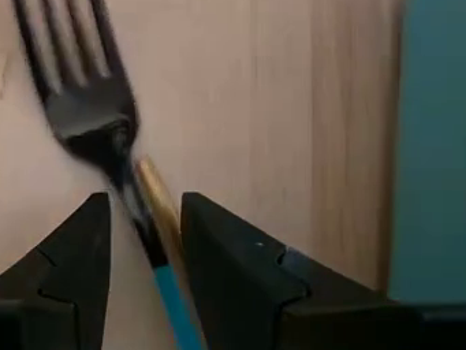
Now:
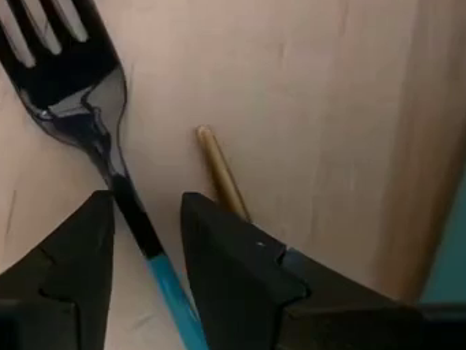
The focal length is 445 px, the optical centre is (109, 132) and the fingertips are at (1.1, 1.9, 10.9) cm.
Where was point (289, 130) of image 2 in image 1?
[220, 164]
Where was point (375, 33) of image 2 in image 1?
[282, 87]
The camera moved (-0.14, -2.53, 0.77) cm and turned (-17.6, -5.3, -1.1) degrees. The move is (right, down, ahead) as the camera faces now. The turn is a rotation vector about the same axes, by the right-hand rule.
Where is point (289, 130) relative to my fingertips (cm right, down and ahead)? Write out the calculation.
Same point in image 1: (220, 164)
Lens distortion: small
With the camera's turn undone = (220, 164) rotated by (17.6, 5.3, 1.1) degrees = (269, 27)
Disparity in y = 27 - 130 = -103 px
Pixels from centre = 27 - 132 = -105 px
Depth = (focal length × move down - pixels from centre × move ahead) / disparity = (445 × (-2.53) - (-105) × 0.77) / (-103) = (-1125.85 - (-80.85)) / (-103) = -1045 / (-103) = 10.1 cm
Right of the camera = (x - centre x) × depth / focal length = (289 - 109) × 10.1 / 445 = 4.1 cm
Down from the camera = (y - centre y) × depth / focal length = (130 - 132) × 10.1 / 445 = 0.0 cm
From the fingertips = (right, down, depth) - fingertips = (4.1, 0.0, 10.1) - (1.1, 1.9, 10.9) = (3.0, -1.9, -0.8) cm
Would the fingertips close on that exact spot? no
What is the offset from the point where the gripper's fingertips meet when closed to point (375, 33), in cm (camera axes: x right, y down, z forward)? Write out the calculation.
Same point in image 1: (282, 87)
Lens distortion: small
With the camera's turn undone = (282, 87) rotated by (17.6, 5.3, 1.1) degrees = (351, -62)
Disparity in y = -62 - 33 = -95 px
Pixels from centre = -62 - 132 = -194 px
Depth = (focal length × move down - pixels from centre × move ahead) / disparity = (445 × (-2.53) - (-194) × 0.77) / (-95) = (-1125.85 - (-149.38)) / (-95) = -976.47 / (-95) = 10.3 cm
Right of the camera = (x - centre x) × depth / focal length = (375 - 109) × 10.3 / 445 = 6.2 cm
Down from the camera = (y - centre y) × depth / focal length = (33 - 132) × 10.3 / 445 = -2.3 cm
From the fingertips = (right, down, depth) - fingertips = (6.2, -2.3, 10.3) - (1.1, 1.9, 10.9) = (5.1, -4.2, -0.6) cm
Would the fingertips close on that exact spot? no
